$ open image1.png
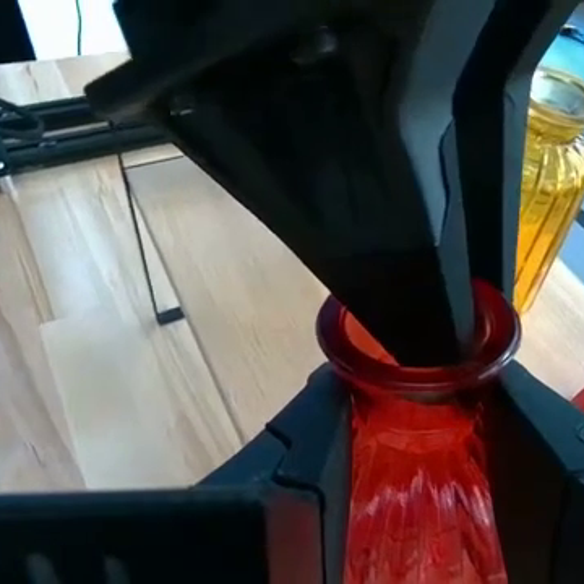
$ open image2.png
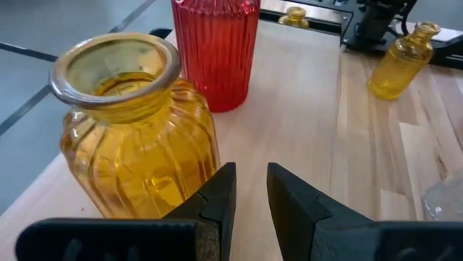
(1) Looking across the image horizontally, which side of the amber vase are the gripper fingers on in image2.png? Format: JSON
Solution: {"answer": "right"}
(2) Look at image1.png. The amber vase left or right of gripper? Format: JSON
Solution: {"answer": "right"}
